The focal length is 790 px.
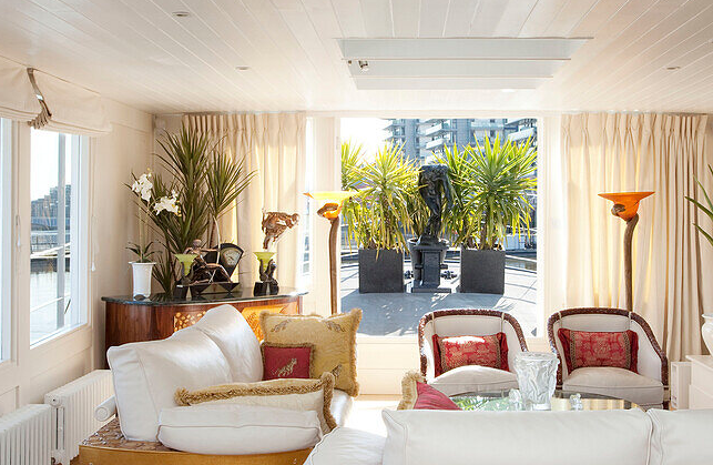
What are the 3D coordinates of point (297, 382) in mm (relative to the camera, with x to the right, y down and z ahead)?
(-233, 600, 3206)

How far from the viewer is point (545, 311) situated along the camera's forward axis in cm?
691

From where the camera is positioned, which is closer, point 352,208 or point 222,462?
point 222,462

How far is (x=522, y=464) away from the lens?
1.98 metres

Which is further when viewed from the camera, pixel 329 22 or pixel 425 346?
pixel 425 346

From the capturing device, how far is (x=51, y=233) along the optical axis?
5189 mm

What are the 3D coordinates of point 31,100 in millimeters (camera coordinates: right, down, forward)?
(-1804, -737, 4537)

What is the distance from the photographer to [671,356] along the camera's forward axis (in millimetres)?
6582

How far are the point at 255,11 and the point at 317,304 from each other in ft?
12.9

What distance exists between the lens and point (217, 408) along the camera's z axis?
301 centimetres

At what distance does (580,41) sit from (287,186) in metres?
3.52

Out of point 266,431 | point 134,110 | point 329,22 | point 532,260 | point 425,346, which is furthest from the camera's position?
point 532,260

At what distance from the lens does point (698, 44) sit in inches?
151

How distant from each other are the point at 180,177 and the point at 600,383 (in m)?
3.74

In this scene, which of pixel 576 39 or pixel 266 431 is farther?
pixel 576 39

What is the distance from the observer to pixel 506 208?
7.67m

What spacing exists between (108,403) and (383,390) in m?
3.49

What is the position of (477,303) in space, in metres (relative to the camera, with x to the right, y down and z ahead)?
(1.21, 0.71, 7.82)

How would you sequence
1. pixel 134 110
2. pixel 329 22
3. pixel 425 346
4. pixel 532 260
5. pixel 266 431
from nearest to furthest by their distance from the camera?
pixel 266 431
pixel 329 22
pixel 425 346
pixel 134 110
pixel 532 260

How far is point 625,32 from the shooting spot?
3615mm

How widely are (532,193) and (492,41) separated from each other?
4.04 metres

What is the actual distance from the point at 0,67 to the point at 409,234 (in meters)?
4.40

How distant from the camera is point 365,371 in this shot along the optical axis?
6.84m
